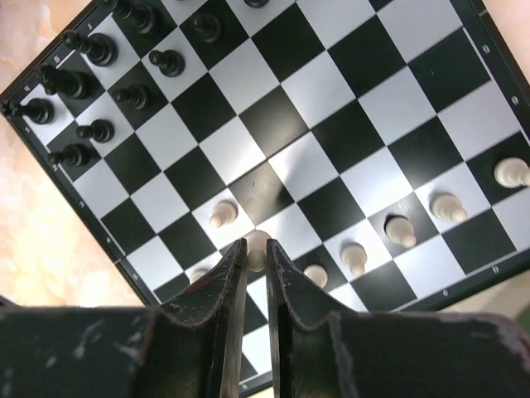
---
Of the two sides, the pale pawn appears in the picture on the right.
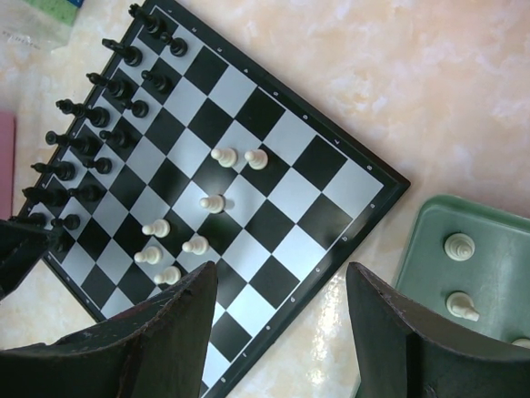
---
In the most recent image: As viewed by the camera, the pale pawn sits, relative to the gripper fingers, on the left.
